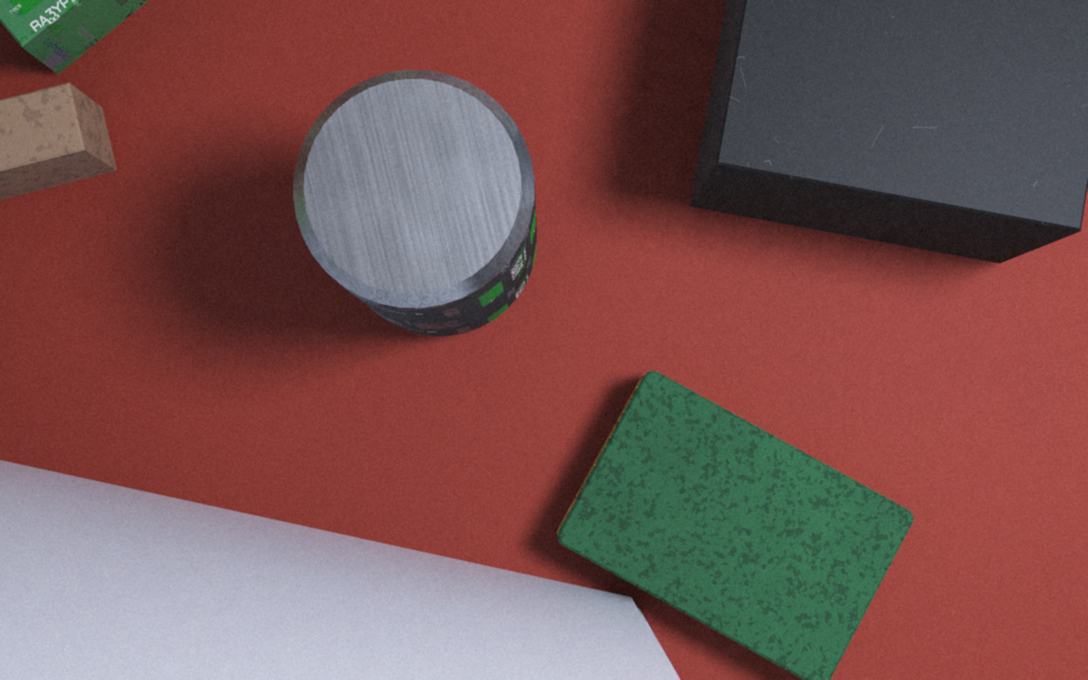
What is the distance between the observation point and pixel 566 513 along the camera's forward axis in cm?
48.7

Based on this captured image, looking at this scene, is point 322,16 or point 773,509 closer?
point 773,509

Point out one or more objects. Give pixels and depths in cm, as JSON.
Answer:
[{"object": "can", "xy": [420, 201], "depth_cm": 39.1}]

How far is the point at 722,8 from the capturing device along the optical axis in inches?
20.02

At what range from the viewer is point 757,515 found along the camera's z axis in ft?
1.537

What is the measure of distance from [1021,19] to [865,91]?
5.8 cm

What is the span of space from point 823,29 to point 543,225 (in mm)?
132

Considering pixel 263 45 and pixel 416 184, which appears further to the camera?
pixel 263 45

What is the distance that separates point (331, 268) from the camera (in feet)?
1.284

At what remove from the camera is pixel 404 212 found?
391 mm

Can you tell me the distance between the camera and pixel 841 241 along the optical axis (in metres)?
0.501

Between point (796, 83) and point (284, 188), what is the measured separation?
0.659ft

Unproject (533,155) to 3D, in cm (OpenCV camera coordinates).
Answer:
(-0.4, -7.2, 50.4)

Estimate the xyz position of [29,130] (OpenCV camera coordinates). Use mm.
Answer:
(-186, -76, 467)

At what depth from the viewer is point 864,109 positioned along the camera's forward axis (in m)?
0.427

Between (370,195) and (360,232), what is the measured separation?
0.011 metres

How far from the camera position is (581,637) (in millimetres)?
356

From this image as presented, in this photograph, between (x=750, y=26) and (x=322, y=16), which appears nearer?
(x=750, y=26)
